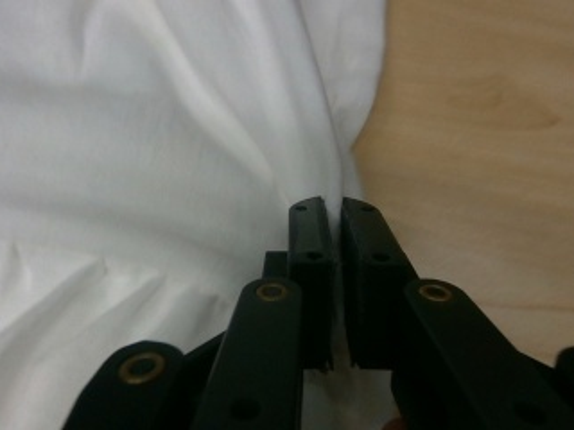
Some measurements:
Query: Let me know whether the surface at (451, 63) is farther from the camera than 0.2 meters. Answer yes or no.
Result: no
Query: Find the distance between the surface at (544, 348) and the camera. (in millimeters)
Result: 108 millimeters
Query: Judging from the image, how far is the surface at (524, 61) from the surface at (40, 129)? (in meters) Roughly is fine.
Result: 0.18 meters
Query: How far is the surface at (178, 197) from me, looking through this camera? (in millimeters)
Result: 121 millimeters
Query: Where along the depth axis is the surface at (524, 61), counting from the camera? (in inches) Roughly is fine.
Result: 6 inches
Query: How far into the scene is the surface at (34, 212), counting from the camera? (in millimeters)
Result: 118 millimeters
